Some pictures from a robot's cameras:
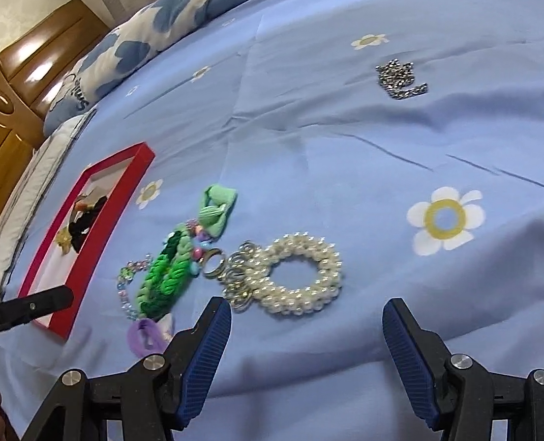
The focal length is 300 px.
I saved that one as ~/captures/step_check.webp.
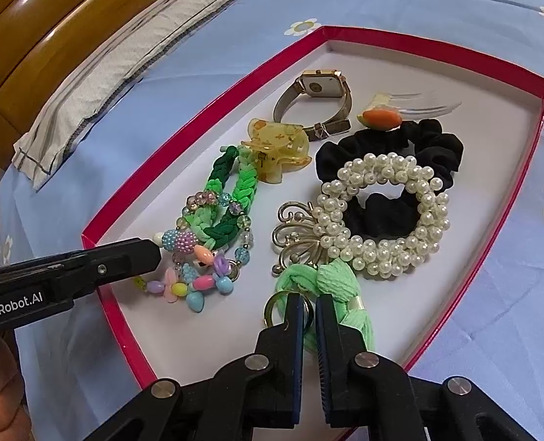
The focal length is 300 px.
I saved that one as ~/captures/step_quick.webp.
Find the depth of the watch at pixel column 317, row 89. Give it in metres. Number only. 0.217
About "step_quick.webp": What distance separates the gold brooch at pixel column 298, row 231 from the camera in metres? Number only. 0.149
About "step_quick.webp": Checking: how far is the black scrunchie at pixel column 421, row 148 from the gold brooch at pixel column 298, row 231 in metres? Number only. 0.079
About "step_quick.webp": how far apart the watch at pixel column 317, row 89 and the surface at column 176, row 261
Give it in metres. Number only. 0.162
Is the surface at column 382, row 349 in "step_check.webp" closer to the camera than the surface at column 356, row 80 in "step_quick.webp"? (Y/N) Y
